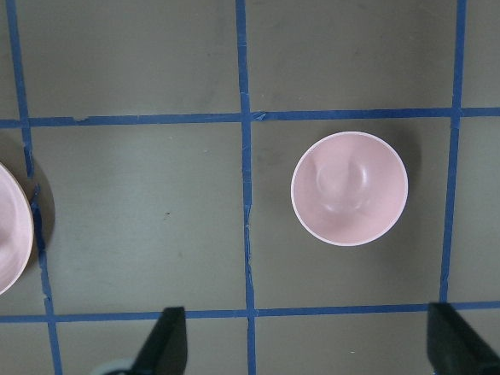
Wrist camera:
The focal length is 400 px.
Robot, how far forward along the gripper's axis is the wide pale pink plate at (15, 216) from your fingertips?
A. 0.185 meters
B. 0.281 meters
B.
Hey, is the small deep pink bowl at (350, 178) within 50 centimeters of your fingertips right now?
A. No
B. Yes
B.
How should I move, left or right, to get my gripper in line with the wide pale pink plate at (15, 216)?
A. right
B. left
B.
